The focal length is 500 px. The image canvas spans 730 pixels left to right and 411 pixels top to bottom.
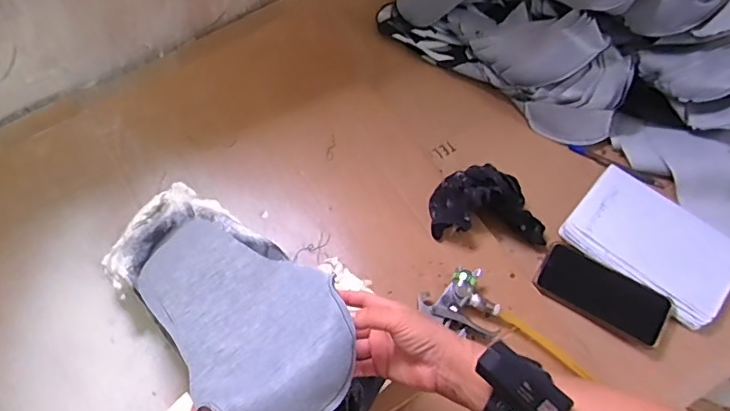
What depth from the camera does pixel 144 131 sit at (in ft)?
2.41

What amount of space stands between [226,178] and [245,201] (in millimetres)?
48

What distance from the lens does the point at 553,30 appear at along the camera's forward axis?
795 millimetres

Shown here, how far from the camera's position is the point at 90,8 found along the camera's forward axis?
697 millimetres

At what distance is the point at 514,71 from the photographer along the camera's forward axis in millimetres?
832

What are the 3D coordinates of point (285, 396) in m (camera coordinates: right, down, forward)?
(-0.072, 0.171, 0.432)

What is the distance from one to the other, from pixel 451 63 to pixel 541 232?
0.33 metres

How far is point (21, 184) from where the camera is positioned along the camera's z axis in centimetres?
67.1

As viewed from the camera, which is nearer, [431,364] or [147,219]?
[431,364]

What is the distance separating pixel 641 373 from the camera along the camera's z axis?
66.4cm

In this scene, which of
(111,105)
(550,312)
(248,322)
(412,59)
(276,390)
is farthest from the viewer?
(412,59)

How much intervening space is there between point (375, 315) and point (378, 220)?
24.9 cm

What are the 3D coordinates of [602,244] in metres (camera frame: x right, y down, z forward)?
(0.317, 0.055, 0.717)

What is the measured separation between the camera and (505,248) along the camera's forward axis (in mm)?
720

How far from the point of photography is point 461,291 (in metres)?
0.65

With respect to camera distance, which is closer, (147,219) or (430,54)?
(147,219)

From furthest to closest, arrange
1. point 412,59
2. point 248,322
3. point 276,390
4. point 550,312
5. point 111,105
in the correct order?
point 412,59 → point 111,105 → point 550,312 → point 248,322 → point 276,390

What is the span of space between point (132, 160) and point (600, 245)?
673 mm

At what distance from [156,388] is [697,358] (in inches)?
26.94

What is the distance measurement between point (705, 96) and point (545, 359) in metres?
0.45

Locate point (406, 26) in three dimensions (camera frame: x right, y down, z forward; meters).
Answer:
(0.066, -0.307, 0.887)

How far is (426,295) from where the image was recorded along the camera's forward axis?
2.129 ft

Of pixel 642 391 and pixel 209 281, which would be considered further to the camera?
pixel 642 391
